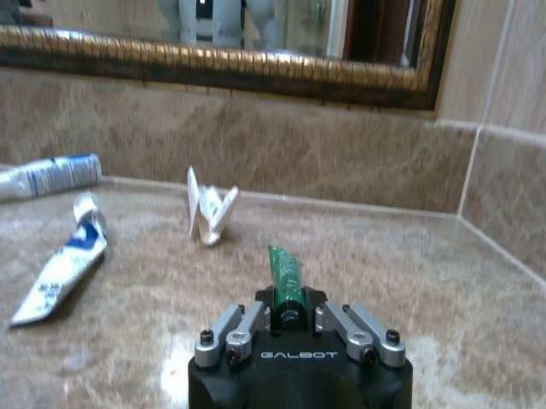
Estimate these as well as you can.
Q1. distance from camera to the spot at pixel column 228, row 233? Roughly is fine.
A1. The camera is 37 centimetres from the spot at pixel column 228, row 233.

Q2. Is it the case that the spot at pixel column 106, row 308 lies farther from the camera than the spot at pixel column 407, row 125? (yes/no)
A2. no

Q3. what depth is the spot at pixel column 519, row 49 at
Roughly is fine.
A3. I'd estimate 41 centimetres.

Q4. Which is the far one, the spot at pixel column 119, row 319 or the spot at pixel column 456, row 290?
A4. The spot at pixel column 456, row 290 is the more distant one.

